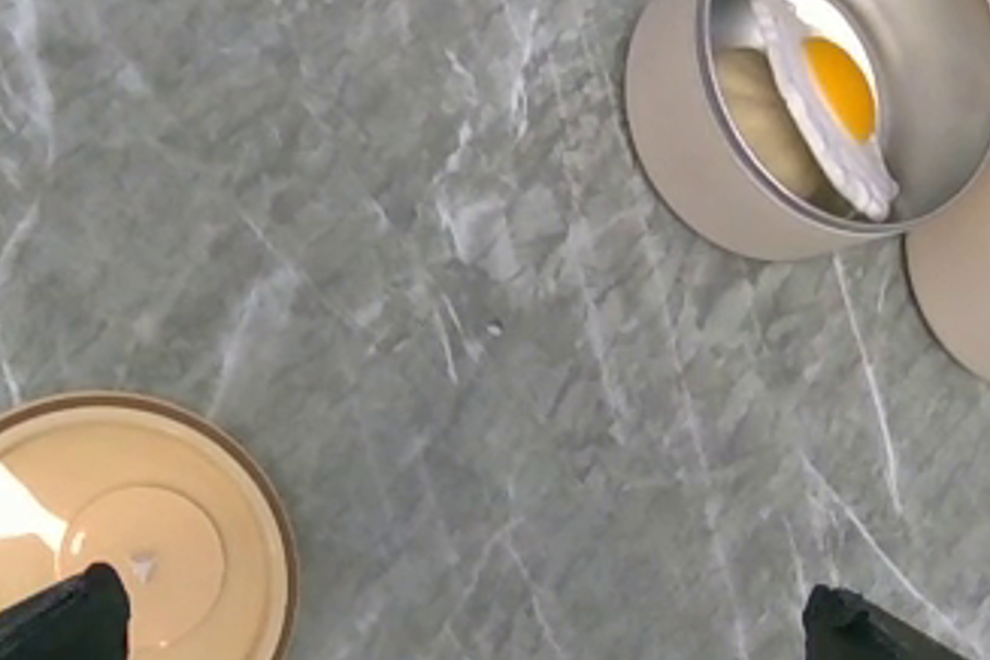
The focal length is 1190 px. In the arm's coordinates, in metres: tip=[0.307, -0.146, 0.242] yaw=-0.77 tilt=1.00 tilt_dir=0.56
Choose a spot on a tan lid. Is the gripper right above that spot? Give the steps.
Tan lid: pixel (77, 482)
Where the gripper would land: (243, 573)
Offset right in the picture ≈ -0.048 m
Offset up in the picture ≈ 0.025 m
Picture right, in the arm's axes = (cos(yaw), sin(yaw)) = (cos(-0.77), sin(-0.77)) = (0.718, -0.696)
Picture up, in the arm's axes = (-sin(yaw), cos(yaw)) = (0.696, 0.718)
Move = offset right · picture right + offset up · picture up = -0.048 · (0.718, -0.696) + 0.025 · (0.696, 0.718) = (-0.017, 0.051) m
Target = tip + move = (0.307, -0.146) + (-0.017, 0.051) = (0.290, -0.095) m
Length of the move = √((-0.017)² + 0.051²) = 0.054 m
Lined up (within 0.02 m)? 0.054 ≥ 0.02, so no
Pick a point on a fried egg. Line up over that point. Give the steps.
Fried egg: pixel (818, 59)
Where the gripper would land: (243, 573)
Offset right in the picture ≈ 0.176 m
Offset up in the picture ≈ 0.168 m
Picture right, in the arm's axes = (cos(yaw), sin(yaw)) = (cos(-0.77), sin(-0.77)) = (0.718, -0.696)
Picture up, in the arm's axes = (-sin(yaw), cos(yaw)) = (0.696, 0.718)
Move = offset right · picture right + offset up · picture up = 0.176 · (0.718, -0.696) + 0.168 · (0.696, 0.718) = (0.243, -0.002) m
Target = tip + move = (0.307, -0.146) + (0.243, -0.002) = (0.550, -0.148) m
Length of the move = √(0.243² + (-0.002)²) = 0.243 m
Lined up already (within 0.02 m)? 0.243 ≥ 0.02, so no
